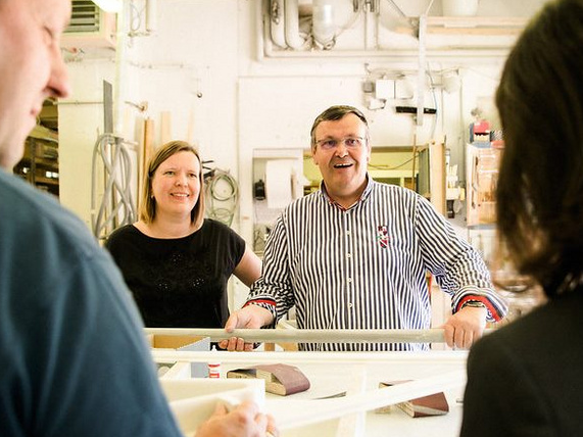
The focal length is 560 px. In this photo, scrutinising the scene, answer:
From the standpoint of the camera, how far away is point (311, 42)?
16.2ft

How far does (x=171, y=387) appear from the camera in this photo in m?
1.22

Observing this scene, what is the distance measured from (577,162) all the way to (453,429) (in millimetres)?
1004

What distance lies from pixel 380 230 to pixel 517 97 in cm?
180

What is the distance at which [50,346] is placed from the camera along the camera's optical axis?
51 centimetres

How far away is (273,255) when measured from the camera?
2.53 m

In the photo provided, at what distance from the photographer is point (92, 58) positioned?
4.63 meters

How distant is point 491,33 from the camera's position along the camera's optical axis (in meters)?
4.72

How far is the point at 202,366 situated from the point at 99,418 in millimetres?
1351

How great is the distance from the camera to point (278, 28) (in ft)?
16.1

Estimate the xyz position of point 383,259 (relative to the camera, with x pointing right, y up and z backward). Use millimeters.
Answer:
(402, -181, -2402)

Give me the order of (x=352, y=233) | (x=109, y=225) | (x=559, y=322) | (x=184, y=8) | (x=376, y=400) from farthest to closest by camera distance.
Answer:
(x=184, y=8), (x=109, y=225), (x=352, y=233), (x=376, y=400), (x=559, y=322)

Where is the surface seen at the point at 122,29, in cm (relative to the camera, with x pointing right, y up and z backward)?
(-125, 141, -432)

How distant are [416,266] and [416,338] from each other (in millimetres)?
801

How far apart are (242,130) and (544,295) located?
177 inches

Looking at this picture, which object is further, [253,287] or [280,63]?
[280,63]

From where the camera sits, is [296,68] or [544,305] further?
[296,68]

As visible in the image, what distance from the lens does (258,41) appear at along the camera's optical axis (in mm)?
4968

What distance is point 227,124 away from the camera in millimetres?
5024

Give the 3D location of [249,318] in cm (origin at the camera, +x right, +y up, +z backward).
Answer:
(-15, -36, -204)

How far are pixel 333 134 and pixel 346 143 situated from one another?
0.25ft

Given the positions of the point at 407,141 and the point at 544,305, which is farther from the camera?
the point at 407,141

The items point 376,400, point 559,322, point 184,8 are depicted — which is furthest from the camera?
point 184,8
